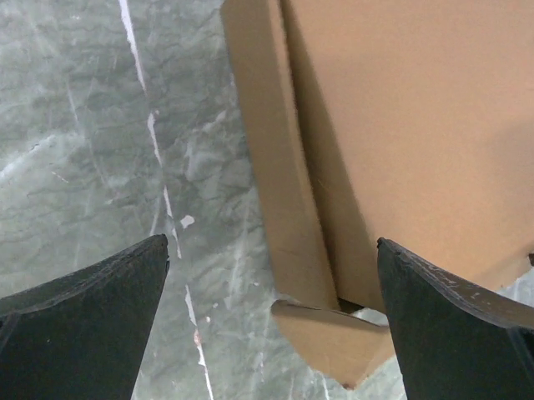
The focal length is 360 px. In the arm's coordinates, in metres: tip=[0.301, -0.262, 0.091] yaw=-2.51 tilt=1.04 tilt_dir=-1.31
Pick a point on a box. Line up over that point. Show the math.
Box: at (420, 143)
Where the gripper would land: (209, 236)
Error right in the image ≈ 0.088 m
Error up in the image ≈ 0.052 m
Image right, in the arm's axes = (cos(yaw), sin(yaw)) = (cos(-2.51), sin(-2.51)) = (-0.807, -0.590)
Image up, in the arm's axes = (-sin(yaw), cos(yaw)) = (0.590, -0.807)
Move = error right × image right + error up × image up = 0.088 × (-0.807, -0.590) + 0.052 × (0.590, -0.807) = (-0.040, -0.094) m
Target = tip + move = (0.301, -0.262) + (-0.040, -0.094) = (0.261, -0.356) m
Length of the move = √((-0.040)² + (-0.094)²) = 0.102 m
Lined up already (within 0.02 m)? 0.102 ≥ 0.02, so no
